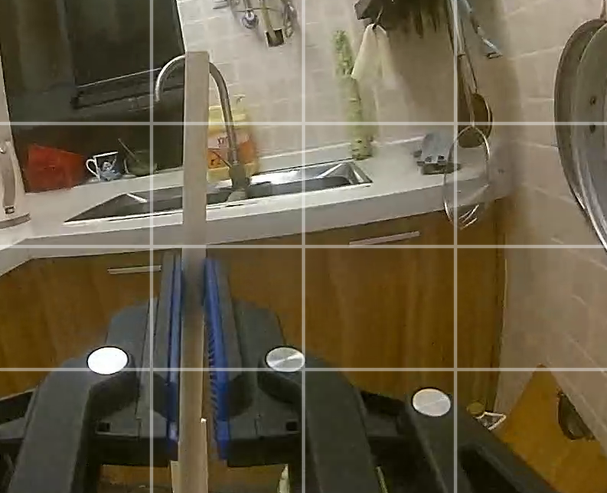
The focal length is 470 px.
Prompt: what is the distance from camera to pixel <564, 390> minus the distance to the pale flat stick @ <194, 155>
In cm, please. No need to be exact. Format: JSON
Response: {"estimate_cm": 59}

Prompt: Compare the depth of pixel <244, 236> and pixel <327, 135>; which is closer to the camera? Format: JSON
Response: {"estimate": "pixel <244, 236>"}

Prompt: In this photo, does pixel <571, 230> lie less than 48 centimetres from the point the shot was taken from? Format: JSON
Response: {"estimate": false}

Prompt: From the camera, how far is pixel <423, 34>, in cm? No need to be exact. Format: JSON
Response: {"estimate_cm": 115}

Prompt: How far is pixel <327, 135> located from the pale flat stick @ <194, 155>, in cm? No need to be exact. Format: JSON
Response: {"estimate_cm": 136}

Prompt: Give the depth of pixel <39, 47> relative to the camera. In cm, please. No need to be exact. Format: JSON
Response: {"estimate_cm": 139}

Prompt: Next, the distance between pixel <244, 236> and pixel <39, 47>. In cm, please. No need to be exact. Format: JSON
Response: {"estimate_cm": 116}

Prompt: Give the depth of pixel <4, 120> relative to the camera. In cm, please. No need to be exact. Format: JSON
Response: {"estimate_cm": 138}

